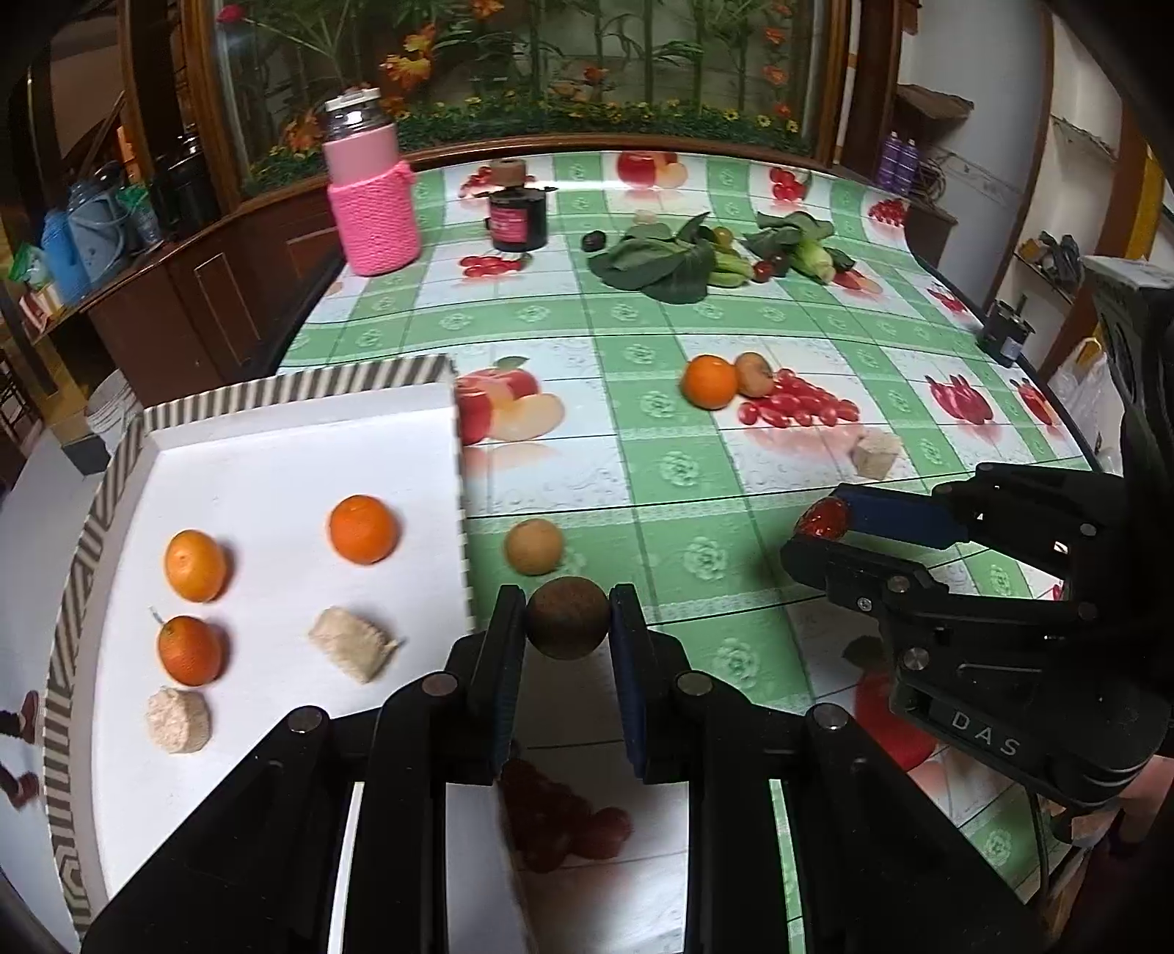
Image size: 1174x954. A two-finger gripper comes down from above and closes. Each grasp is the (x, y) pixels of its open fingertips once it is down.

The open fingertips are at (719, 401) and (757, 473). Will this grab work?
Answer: No

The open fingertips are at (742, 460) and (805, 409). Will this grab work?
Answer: No

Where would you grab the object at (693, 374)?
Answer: [[674, 399], [779, 390]]

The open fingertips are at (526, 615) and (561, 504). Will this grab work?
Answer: Yes

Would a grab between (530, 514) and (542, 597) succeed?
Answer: Yes

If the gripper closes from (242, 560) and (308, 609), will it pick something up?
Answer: No

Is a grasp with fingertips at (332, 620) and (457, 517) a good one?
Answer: No

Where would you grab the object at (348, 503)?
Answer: [[318, 567], [412, 510]]

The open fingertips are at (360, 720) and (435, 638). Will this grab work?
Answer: No

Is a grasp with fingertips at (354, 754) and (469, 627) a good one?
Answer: No

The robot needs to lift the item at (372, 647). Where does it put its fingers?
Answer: [[325, 688], [393, 606]]

